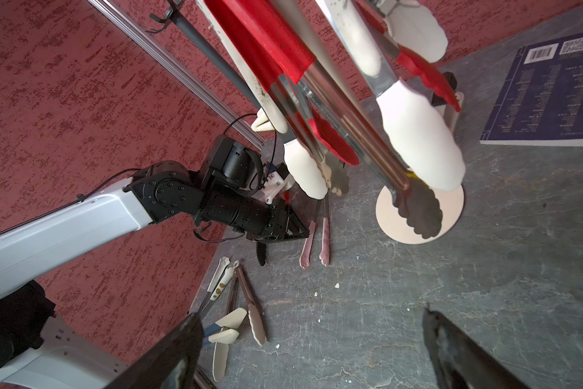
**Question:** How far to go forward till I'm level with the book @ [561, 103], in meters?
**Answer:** Still 0.270 m.

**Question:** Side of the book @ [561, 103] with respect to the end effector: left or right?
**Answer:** I'm going with right.

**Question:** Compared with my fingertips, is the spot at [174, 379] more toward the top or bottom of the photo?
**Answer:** The spot at [174, 379] is closer to the bottom edge than the fingertips.

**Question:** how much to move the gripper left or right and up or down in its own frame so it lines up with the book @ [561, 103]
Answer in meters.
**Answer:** The gripper should go 0.339 m to the right and 0.057 m up.

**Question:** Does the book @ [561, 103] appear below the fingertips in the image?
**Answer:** No.

